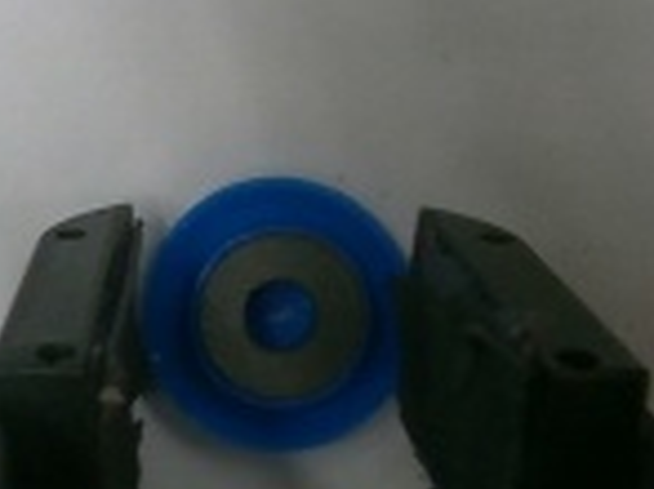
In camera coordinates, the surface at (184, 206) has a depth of 11.0 centimetres.
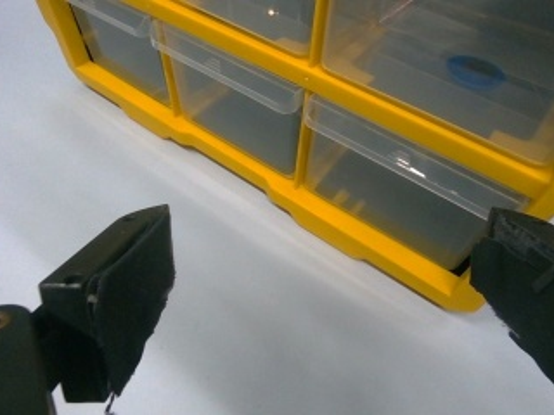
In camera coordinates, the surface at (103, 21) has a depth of 29.3 centimetres.
